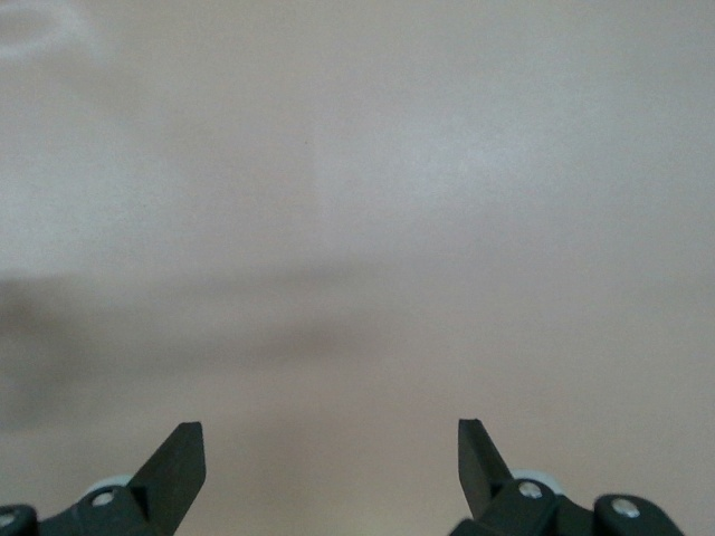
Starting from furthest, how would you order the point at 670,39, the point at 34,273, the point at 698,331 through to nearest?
the point at 34,273 > the point at 698,331 > the point at 670,39

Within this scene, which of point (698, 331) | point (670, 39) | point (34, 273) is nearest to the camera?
point (670, 39)

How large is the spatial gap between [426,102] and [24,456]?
2.704 ft

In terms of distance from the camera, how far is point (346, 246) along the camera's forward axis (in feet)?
2.00

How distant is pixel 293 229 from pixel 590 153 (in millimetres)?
415

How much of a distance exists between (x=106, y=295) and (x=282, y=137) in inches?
13.90

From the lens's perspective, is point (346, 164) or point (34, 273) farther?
point (34, 273)

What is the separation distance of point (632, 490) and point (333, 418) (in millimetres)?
461

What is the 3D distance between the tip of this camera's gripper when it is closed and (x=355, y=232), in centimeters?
45.7

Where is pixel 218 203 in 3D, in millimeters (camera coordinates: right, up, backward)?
(-201, 94, -612)

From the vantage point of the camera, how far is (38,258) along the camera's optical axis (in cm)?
63.9

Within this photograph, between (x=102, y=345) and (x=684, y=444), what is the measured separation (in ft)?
2.88

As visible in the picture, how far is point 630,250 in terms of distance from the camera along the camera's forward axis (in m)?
0.59

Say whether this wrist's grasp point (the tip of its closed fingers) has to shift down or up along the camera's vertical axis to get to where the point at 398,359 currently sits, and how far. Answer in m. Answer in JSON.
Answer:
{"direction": "down", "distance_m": 0.071}

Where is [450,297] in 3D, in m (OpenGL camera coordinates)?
(0.128, -0.039, -0.613)

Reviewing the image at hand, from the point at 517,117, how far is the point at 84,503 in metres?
0.60

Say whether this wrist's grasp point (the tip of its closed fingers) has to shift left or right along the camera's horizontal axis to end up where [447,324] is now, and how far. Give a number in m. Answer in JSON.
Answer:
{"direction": "right", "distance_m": 0.135}

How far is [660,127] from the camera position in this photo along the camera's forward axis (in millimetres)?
561

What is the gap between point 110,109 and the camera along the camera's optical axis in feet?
1.97

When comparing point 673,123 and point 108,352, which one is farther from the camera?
point 108,352

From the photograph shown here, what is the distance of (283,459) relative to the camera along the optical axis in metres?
0.67

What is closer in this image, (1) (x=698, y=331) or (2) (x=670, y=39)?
(2) (x=670, y=39)

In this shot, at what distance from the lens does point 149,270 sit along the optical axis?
24.92 inches

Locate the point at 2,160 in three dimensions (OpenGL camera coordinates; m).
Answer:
(-0.517, 0.159, -0.620)

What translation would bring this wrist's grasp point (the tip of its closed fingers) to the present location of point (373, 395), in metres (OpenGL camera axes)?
(0.031, -0.128, -0.479)

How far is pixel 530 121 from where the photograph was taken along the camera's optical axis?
1.869 feet

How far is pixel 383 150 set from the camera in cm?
58.7
